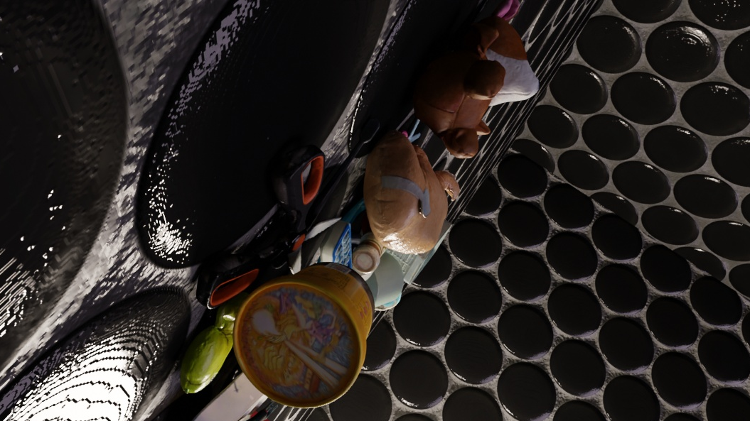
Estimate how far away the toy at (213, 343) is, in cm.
60.4
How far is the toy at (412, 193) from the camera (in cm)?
81.0
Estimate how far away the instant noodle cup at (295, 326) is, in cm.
61.0
